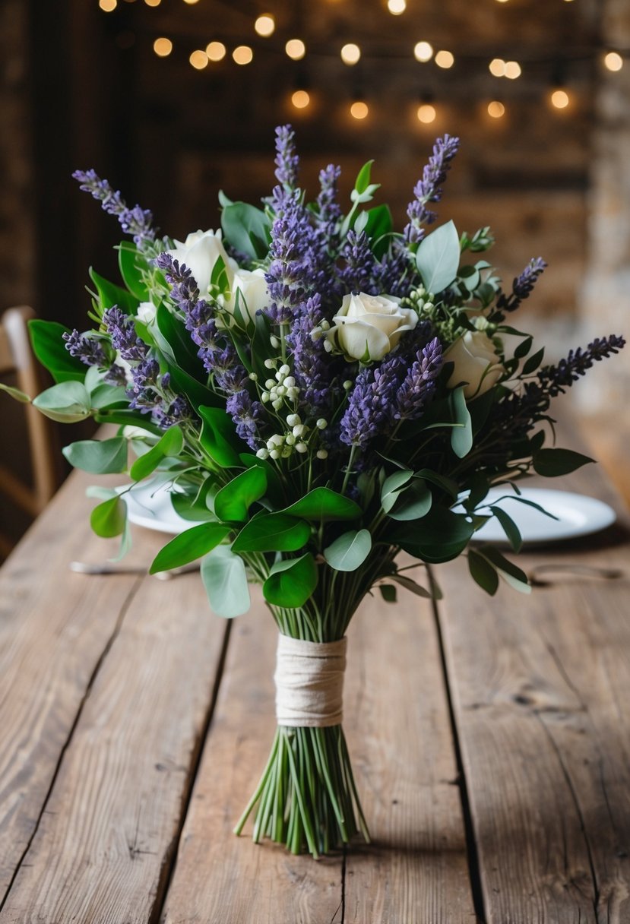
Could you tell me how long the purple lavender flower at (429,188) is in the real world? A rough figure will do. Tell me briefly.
I'd guess 7 centimetres.
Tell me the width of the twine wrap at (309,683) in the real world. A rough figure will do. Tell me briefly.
About 4 centimetres across.
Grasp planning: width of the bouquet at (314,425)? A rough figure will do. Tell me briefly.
Maybe 33 centimetres.
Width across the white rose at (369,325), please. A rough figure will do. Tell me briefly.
I'd put it at 5 centimetres.
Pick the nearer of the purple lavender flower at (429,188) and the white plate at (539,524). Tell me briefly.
The purple lavender flower, by the look of it.
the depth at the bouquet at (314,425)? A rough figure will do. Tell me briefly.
Roughly 84 centimetres.
